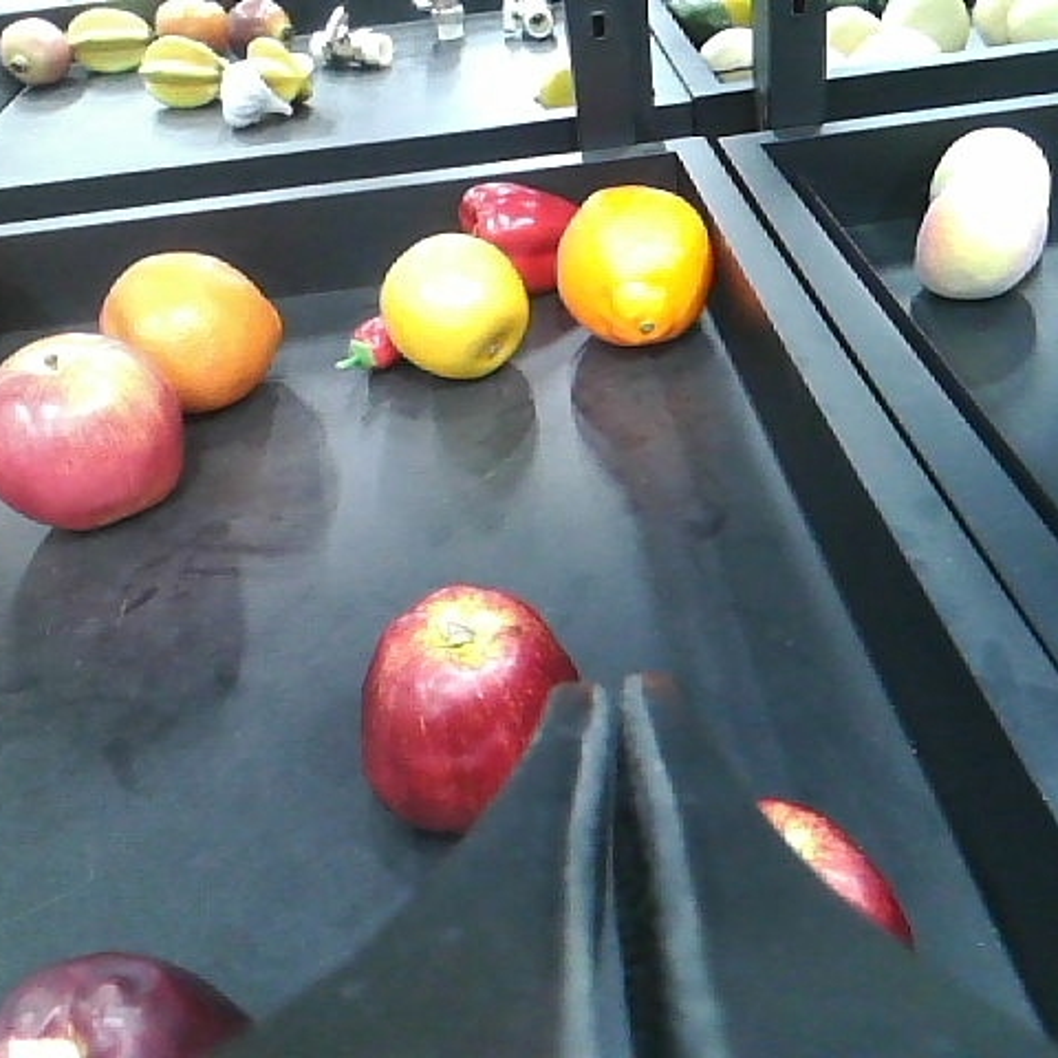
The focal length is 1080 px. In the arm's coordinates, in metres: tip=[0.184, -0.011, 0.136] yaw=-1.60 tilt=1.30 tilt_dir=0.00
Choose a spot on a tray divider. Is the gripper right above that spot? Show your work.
Tray divider: pixel (935, 574)
Spot straight below the gripper: below the image
Error right in the image: about 0.101 m
Error up in the image: about 0.198 m
Image right, in the arm's axes = (cos(yaw), sin(yaw)) = (cos(-1.60), sin(-1.60)) = (-0.029, -1.000)
Image up, in the arm's axes = (-sin(yaw), cos(yaw)) = (1.000, -0.029)
Move = error right * image right + error up * image up = 0.101 * (-0.029, -1.000) + 0.198 * (1.000, -0.029) = (0.195, -0.107) m
Target = tip + move = (0.184, -0.011) + (0.195, -0.107) = (0.379, -0.118) m
Length of the move = sqrt(0.195^2 + (-0.107)^2) = 0.222 m
Lined up (within 0.02 m)? 0.222 >= 0.02, so no
